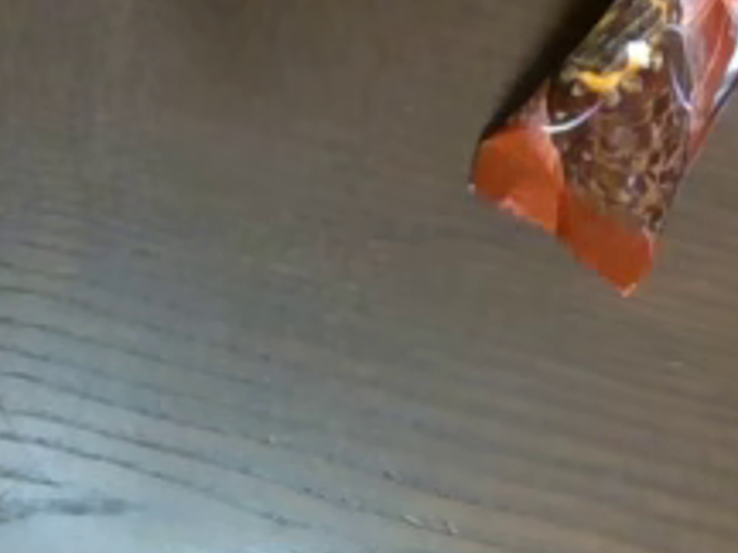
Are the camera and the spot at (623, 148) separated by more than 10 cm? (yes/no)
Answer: Yes
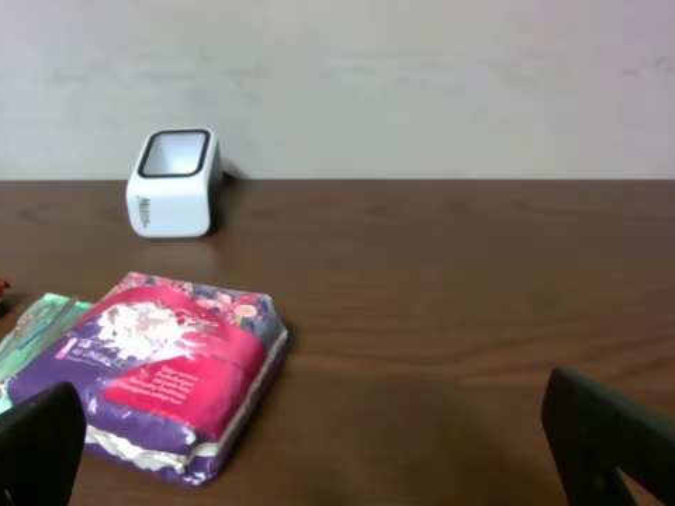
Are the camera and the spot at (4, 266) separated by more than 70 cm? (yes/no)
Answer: No
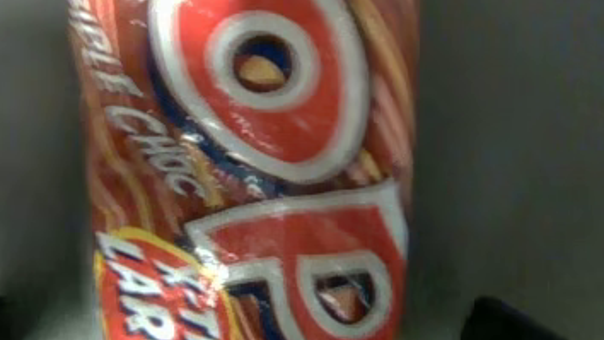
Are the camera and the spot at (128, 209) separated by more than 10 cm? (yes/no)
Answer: No
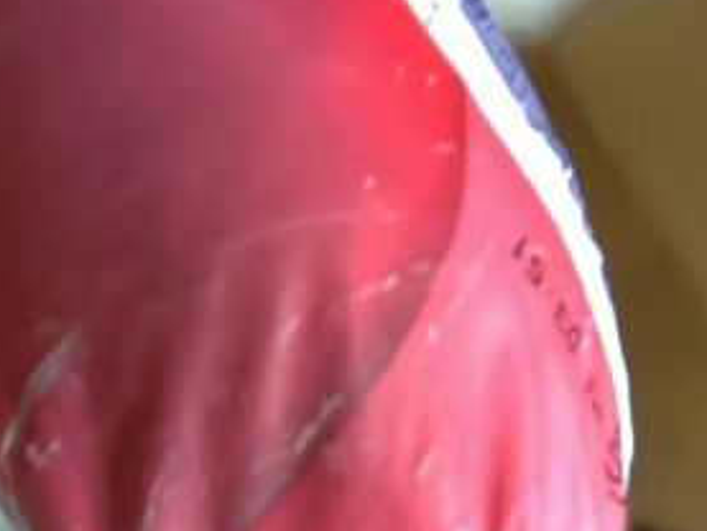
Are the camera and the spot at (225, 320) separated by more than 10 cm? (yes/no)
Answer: No
